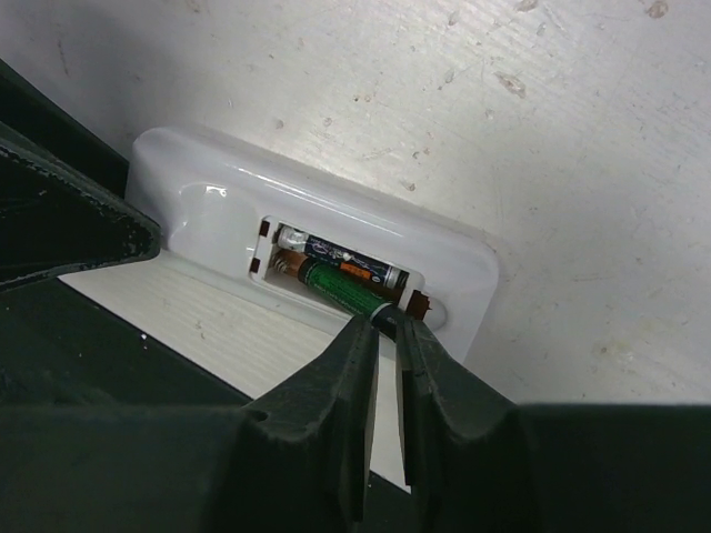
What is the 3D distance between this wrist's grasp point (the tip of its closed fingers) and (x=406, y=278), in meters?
0.016

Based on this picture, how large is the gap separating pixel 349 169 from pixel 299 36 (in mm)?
46

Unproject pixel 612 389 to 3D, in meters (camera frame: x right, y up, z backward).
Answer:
(0.092, -0.044, -0.165)

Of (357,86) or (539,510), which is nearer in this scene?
(539,510)

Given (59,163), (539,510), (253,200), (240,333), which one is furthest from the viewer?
(240,333)

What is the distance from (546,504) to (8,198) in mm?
147

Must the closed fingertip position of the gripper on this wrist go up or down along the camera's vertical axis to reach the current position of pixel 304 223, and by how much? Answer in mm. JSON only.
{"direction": "up", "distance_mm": 32}

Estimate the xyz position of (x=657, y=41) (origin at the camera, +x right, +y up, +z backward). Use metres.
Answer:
(0.088, 0.066, -0.133)

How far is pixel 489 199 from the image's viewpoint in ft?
0.520

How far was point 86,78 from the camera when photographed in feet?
0.607

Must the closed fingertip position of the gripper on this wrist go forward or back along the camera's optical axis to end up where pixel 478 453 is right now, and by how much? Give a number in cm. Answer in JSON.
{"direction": "back", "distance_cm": 10.6}

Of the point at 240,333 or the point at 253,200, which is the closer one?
the point at 253,200

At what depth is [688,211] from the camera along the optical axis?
0.143 metres

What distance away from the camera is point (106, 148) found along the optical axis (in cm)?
17.4

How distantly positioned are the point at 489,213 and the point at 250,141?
88 mm

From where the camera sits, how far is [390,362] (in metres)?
0.186

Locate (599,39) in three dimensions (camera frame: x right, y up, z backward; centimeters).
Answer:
(7.3, 6.8, -13.7)

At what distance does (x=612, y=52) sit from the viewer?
0.449 ft

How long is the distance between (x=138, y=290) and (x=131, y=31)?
98 mm

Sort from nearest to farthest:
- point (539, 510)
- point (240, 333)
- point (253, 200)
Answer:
point (539, 510)
point (253, 200)
point (240, 333)

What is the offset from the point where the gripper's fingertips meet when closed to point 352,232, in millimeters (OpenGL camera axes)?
(-10, 29, -4)

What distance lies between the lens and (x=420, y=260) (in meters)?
0.150

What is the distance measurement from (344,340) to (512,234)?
0.247 feet

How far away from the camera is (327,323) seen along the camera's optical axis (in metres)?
0.168

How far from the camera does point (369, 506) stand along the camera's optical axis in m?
0.208

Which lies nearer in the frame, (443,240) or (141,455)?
(141,455)

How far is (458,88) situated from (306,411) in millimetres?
117
